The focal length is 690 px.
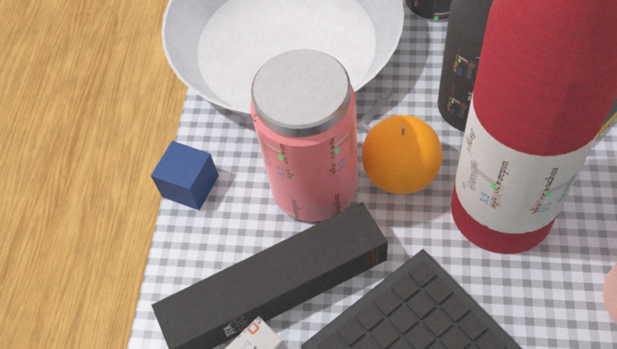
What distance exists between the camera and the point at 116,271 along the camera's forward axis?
1371mm

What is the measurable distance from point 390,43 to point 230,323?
0.31 m

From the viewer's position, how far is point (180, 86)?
1602mm

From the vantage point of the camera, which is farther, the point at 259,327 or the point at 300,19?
the point at 300,19

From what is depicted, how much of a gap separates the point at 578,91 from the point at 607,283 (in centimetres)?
22.3

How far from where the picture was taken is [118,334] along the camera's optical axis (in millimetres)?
1303

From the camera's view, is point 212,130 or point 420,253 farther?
point 212,130

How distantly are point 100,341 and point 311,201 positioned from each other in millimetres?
878

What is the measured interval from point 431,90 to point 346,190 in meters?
0.16

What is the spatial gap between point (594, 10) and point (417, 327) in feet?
0.91

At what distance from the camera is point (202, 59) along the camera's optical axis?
712mm

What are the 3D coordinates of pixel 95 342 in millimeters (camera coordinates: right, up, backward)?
(-402, -317, -1300)

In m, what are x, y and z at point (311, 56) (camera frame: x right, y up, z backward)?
(0.002, 0.089, -0.516)

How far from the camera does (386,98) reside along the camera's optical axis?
0.67 m

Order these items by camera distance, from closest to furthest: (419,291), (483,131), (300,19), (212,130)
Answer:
(483,131) < (419,291) < (212,130) < (300,19)

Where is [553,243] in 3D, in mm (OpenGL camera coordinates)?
(207, -59, -581)

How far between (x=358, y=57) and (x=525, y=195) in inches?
10.45

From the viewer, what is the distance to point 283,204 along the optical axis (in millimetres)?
597

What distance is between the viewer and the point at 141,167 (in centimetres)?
149.4

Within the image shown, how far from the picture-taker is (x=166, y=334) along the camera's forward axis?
0.53 meters

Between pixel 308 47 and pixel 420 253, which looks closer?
pixel 420 253

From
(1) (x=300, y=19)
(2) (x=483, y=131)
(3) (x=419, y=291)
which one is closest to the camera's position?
(2) (x=483, y=131)

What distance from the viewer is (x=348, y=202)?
603mm
